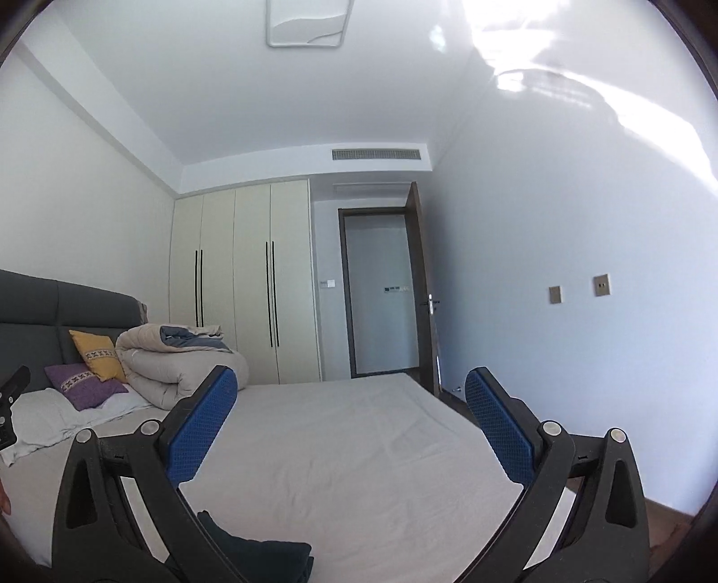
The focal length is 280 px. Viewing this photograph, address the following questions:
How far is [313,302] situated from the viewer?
2.715 metres

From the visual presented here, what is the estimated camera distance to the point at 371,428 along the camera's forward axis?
3.286ft

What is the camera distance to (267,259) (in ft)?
8.811

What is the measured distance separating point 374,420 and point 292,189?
2448 mm

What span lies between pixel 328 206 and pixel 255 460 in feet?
9.601

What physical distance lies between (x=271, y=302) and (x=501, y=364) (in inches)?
82.44

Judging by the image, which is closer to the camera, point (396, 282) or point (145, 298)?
point (145, 298)

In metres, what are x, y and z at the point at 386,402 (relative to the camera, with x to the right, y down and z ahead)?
(0.160, 0.541, 1.340)

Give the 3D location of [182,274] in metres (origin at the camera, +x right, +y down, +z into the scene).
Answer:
(-1.822, -0.220, 2.564)

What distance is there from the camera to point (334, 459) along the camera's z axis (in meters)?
0.758

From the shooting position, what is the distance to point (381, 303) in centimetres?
348.4

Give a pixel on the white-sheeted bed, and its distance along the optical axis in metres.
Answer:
(359, 449), 0.827 metres

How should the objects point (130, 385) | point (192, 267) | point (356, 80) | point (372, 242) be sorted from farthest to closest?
1. point (372, 242)
2. point (192, 267)
3. point (356, 80)
4. point (130, 385)

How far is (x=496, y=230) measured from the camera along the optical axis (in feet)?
5.139

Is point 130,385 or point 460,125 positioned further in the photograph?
point 460,125

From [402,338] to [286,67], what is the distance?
3157 millimetres

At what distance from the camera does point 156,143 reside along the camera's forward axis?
2003mm

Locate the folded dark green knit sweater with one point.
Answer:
(265, 559)

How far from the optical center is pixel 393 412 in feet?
3.804
